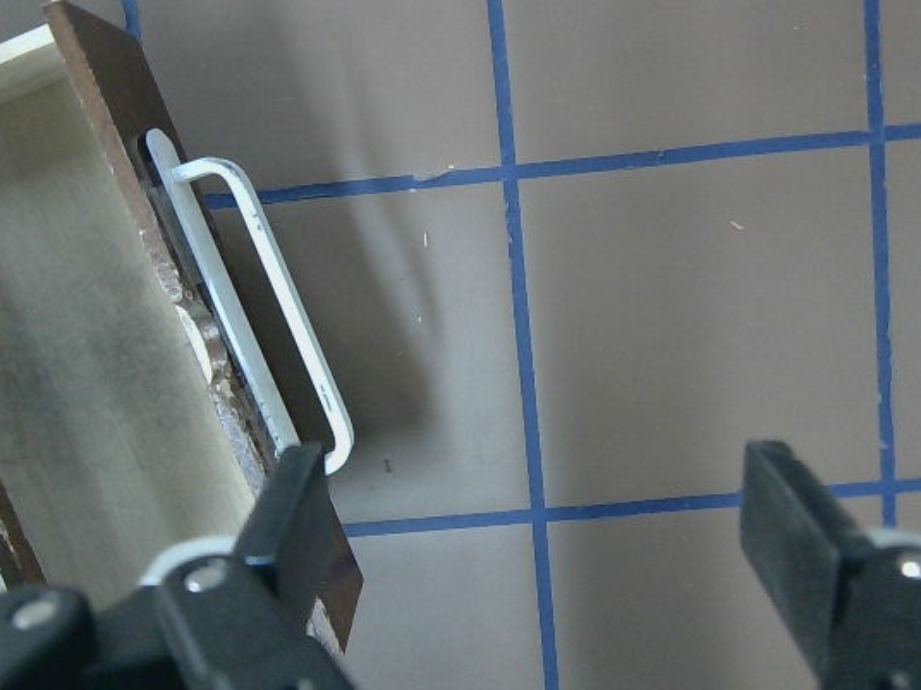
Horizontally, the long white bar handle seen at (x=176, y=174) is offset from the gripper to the left.
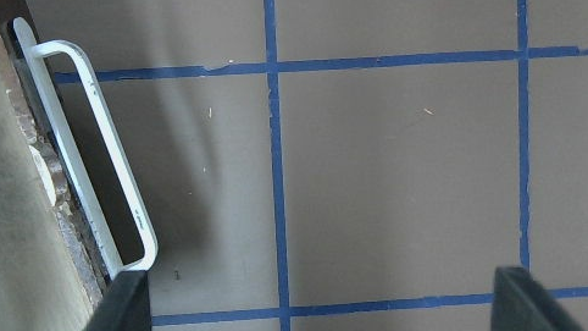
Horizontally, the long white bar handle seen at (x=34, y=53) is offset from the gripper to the left.
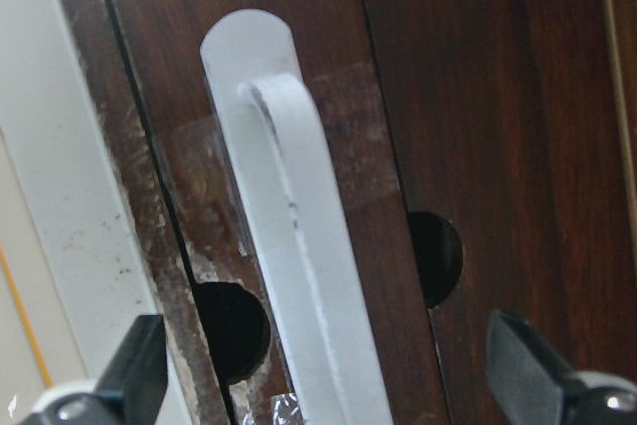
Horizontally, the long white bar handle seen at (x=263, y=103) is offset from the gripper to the left.
